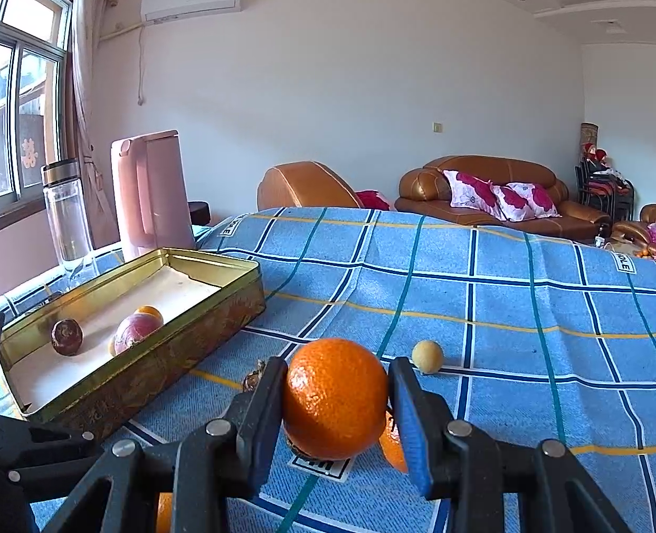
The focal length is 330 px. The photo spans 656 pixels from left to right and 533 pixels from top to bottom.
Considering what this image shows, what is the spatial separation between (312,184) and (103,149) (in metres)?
1.900

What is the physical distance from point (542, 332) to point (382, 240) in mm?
243

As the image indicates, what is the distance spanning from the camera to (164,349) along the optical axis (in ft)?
0.759

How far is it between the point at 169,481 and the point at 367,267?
36.8 cm

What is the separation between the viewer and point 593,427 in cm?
15.3

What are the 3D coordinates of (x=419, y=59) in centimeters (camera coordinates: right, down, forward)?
(79.6, -186.1, 238.4)

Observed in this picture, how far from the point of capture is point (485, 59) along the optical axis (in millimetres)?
2488

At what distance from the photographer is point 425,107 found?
2565 mm

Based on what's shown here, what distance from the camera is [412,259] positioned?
0.406 metres

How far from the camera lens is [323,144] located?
250.0 cm

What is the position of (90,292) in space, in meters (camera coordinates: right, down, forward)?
(-0.299, 0.028, 0.327)

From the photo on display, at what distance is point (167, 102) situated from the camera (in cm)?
205.0

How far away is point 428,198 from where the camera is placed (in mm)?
2440

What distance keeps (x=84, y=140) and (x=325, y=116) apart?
1868 mm

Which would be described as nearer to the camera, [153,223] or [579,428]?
[579,428]

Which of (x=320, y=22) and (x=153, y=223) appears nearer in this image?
(x=153, y=223)

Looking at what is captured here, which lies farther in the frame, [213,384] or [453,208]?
[453,208]

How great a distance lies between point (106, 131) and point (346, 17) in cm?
214.7

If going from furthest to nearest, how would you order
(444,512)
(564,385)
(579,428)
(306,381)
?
(564,385) → (579,428) → (444,512) → (306,381)

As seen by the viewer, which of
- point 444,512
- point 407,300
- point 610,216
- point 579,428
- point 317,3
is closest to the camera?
point 444,512

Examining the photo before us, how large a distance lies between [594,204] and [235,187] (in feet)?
12.255

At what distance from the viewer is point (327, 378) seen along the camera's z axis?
3.91 inches

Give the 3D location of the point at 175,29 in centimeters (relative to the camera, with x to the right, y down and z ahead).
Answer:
(-119.8, -187.1, 182.1)
